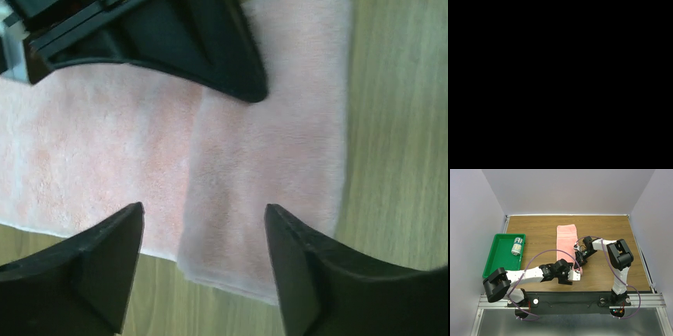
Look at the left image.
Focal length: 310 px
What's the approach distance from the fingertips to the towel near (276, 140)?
Approximately 2.1 inches
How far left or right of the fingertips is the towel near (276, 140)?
Right: 1.7 inches
